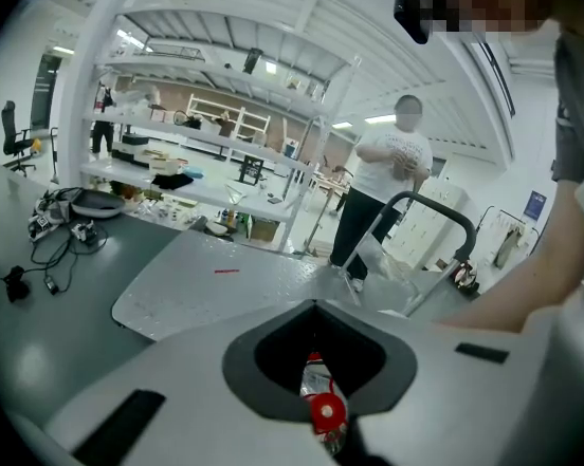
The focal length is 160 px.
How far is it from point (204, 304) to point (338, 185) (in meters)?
3.382

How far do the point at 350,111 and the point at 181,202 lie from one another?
432.0 cm

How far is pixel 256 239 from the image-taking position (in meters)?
1.614

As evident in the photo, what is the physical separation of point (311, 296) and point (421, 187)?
11.421ft

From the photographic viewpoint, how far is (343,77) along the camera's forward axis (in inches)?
82.64

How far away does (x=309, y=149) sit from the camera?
5573 millimetres

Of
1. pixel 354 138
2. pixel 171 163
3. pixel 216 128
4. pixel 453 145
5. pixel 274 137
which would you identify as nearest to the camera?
pixel 216 128

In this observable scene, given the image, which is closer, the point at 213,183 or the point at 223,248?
the point at 223,248

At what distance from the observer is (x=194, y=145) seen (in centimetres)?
498.7

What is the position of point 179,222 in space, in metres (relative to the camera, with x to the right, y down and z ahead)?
(-1.061, -0.084, 1.366)

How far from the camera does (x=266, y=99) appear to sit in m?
1.181

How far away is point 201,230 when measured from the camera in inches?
54.42

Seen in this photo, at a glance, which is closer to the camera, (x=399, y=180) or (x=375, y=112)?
(x=399, y=180)

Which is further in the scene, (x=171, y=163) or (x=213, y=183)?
(x=213, y=183)

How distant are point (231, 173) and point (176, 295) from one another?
4051 millimetres

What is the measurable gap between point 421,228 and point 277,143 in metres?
5.433

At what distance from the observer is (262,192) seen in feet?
4.848

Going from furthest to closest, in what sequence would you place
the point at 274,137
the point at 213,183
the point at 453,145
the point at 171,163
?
the point at 274,137
the point at 453,145
the point at 213,183
the point at 171,163

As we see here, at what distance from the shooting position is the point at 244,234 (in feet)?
5.278

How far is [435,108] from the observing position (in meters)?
1.616

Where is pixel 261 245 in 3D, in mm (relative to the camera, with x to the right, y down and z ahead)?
(-291, 124, 1545)

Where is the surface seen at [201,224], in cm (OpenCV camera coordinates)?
(-83.4, -6.8, 139.5)

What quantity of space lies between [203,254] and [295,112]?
1.424m
